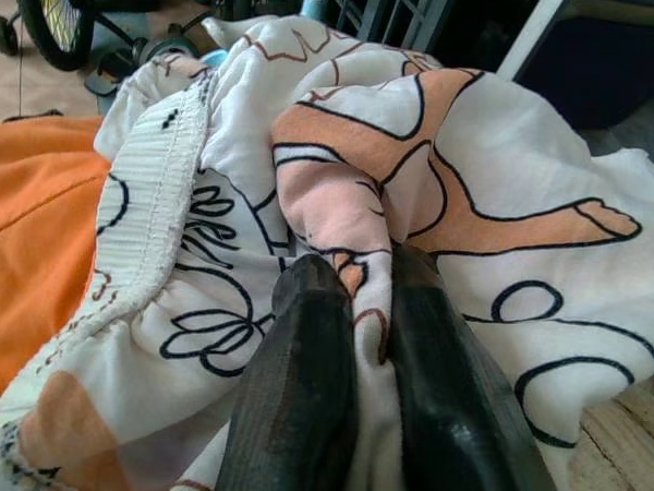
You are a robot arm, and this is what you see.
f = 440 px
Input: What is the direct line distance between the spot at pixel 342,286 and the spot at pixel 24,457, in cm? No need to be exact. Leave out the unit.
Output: 6
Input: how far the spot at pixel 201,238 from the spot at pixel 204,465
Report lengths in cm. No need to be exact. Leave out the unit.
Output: 5
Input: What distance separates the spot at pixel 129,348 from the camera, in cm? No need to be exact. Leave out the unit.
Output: 8
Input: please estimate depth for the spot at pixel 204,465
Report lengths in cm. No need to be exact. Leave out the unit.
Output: 7
